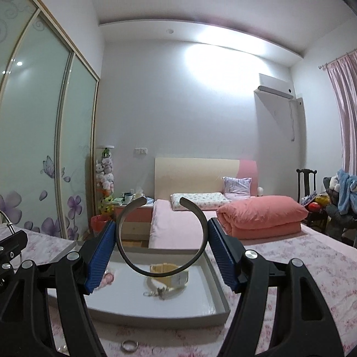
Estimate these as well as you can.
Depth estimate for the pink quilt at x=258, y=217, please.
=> 3.6 ft
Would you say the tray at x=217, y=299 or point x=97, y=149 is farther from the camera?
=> point x=97, y=149
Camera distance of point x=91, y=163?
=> 6.9 ft
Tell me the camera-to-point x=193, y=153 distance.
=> 7.6 ft
